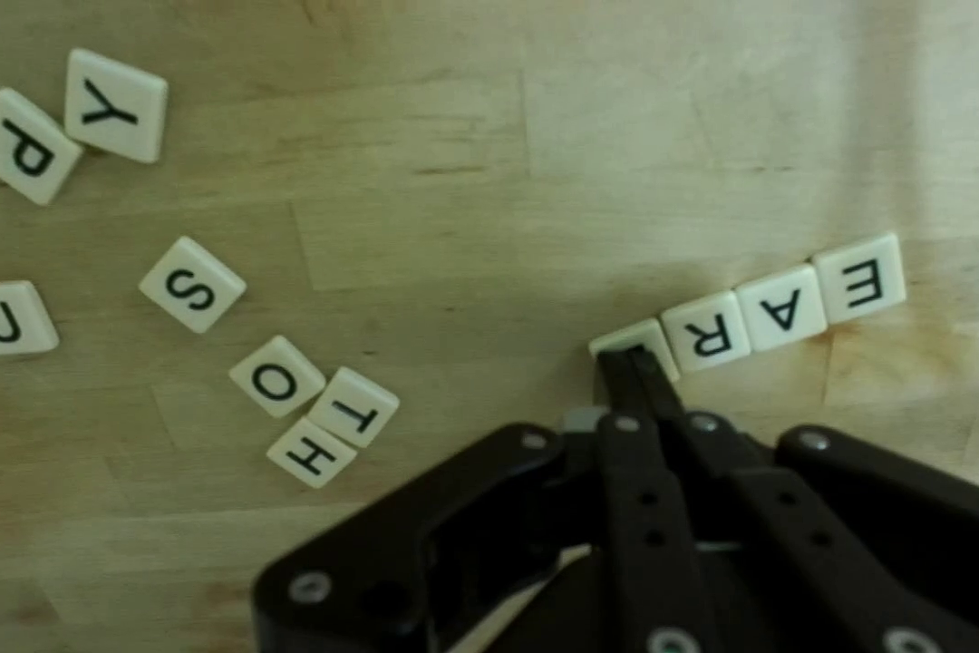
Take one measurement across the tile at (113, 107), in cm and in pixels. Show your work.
Actual size ≈ 1.9 cm
Opposite edges: (99, 148), (128, 65)
Size in pixels = √((128 - 99)² + (148 - 65)²) = 88 px
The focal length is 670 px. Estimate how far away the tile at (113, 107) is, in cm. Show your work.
Distance from the camera = focal length · actual size / size in pixels = 670 · 1.9 / 88 = 14.5 cm
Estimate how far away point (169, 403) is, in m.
0.183
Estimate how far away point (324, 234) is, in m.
0.159
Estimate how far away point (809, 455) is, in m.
0.116
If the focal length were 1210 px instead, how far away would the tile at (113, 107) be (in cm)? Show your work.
Distance from the camera = focal length · actual size / size in pixels = 1210 · 1.9 / 88 = 26.1 cm
